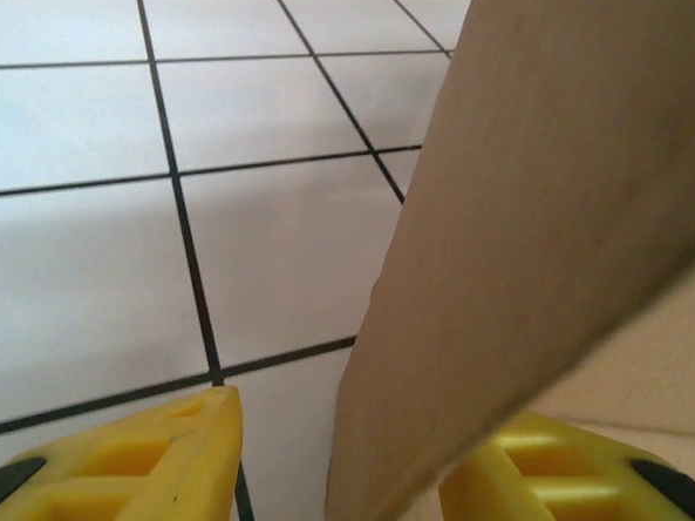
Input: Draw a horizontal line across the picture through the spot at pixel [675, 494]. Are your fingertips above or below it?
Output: above
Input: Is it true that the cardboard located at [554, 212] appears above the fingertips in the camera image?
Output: yes
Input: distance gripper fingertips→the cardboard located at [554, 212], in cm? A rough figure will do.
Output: 6
